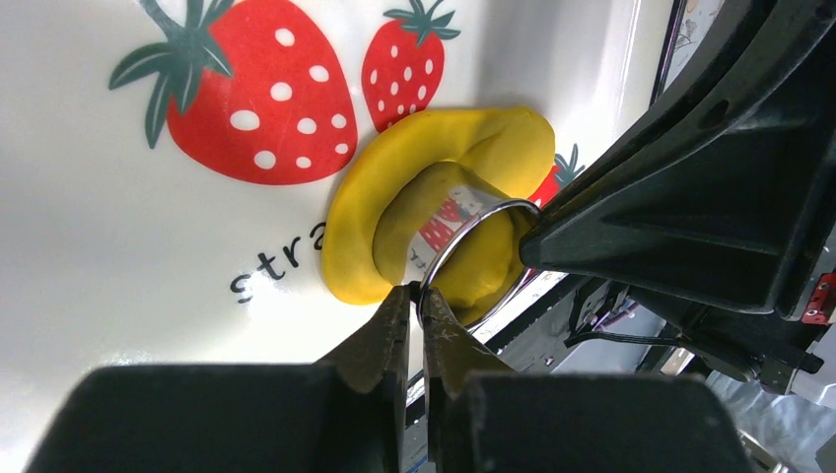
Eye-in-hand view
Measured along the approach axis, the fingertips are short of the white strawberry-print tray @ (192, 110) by 0.5cm.
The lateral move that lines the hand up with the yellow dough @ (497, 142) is 3.4cm to the right.
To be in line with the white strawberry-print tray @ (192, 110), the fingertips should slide 5.1cm to the left.
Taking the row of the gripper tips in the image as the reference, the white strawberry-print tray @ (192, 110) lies above it.
